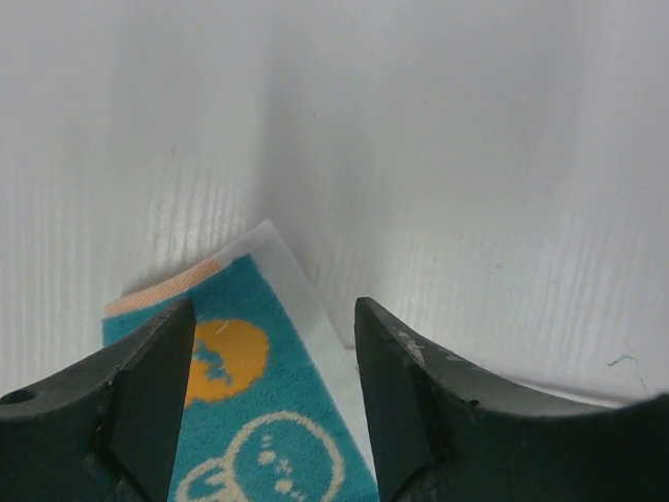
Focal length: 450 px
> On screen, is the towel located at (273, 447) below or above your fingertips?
below
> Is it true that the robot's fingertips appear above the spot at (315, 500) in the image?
yes
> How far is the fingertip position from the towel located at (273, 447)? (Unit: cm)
7.1
